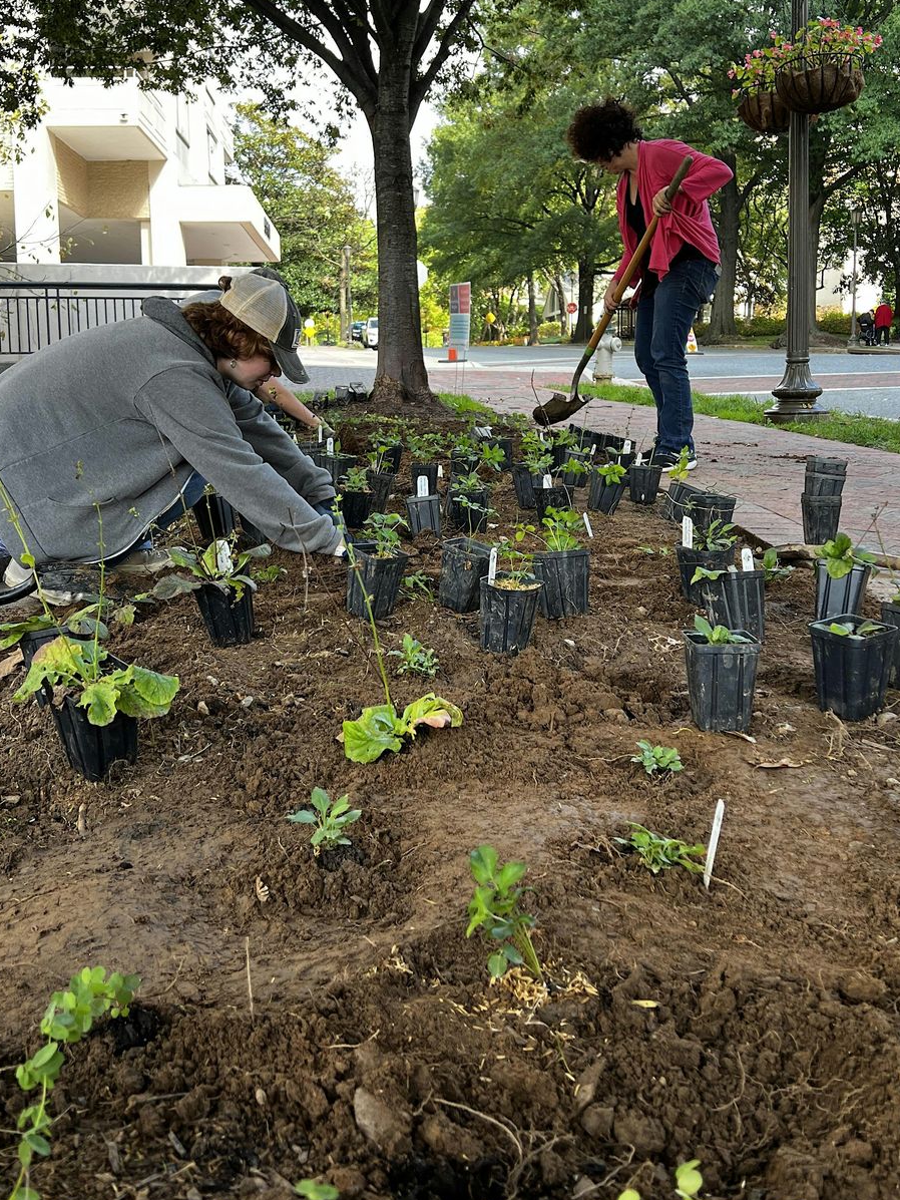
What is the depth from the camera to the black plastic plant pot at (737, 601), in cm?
316.6
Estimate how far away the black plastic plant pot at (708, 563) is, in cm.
362.1
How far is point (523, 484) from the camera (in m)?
5.36
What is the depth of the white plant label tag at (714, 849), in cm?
185.8
